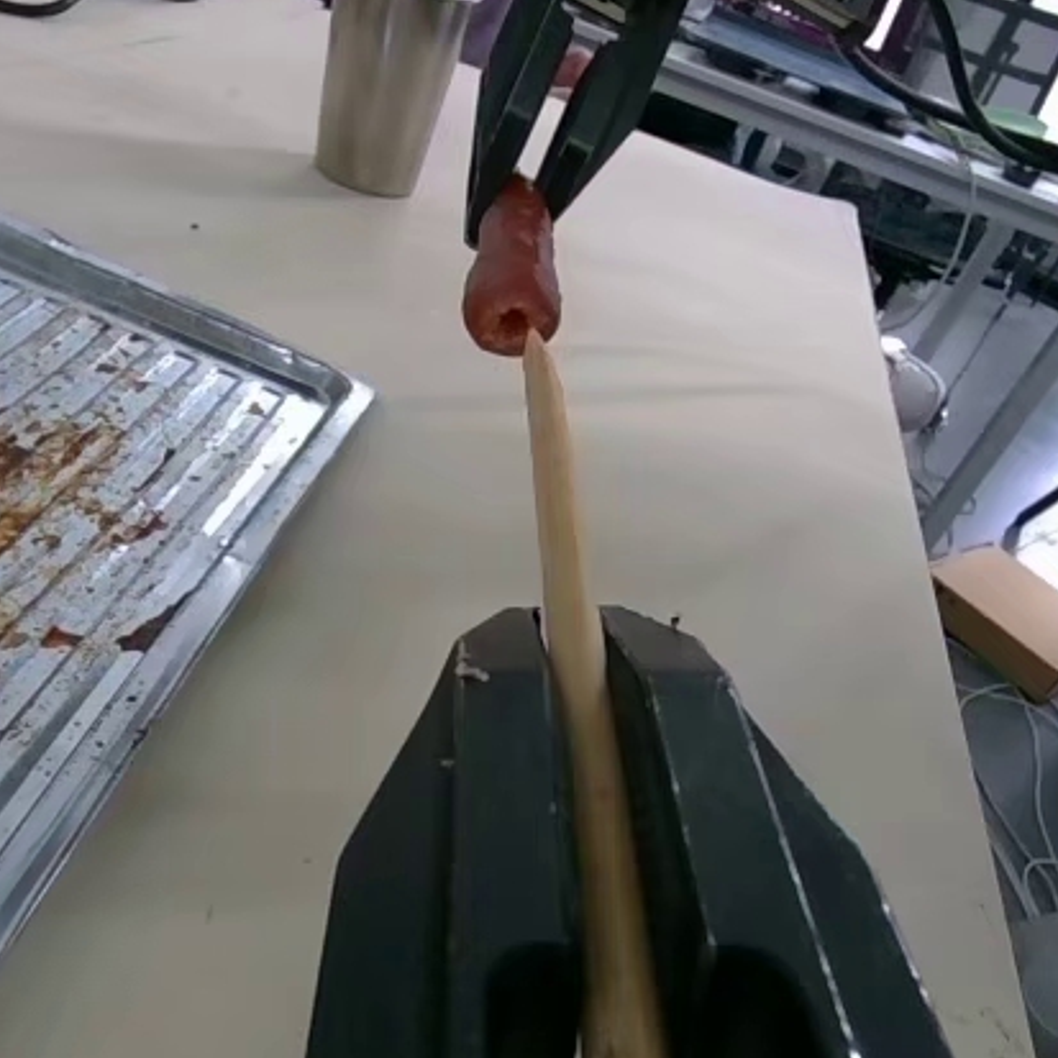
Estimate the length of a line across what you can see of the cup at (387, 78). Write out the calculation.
Actual size ~ 5.0 cm
Opposite edges: (328, 59), (442, 97)
Apparent size = sqrt((442 - 328)**2 + (97 - 59)**2) = 120 px
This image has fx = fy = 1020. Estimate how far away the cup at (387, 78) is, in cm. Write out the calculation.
Depth = focal length * actual size / apparent size = 1020 * 5.0 / 120 = 42.5 cm
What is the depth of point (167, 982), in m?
0.14
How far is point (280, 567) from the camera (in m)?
0.23
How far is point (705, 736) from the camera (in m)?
0.07
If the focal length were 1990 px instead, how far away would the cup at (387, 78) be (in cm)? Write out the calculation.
Depth = focal length * actual size / apparent size = 1990 * 5.0 / 120 = 82.9 cm
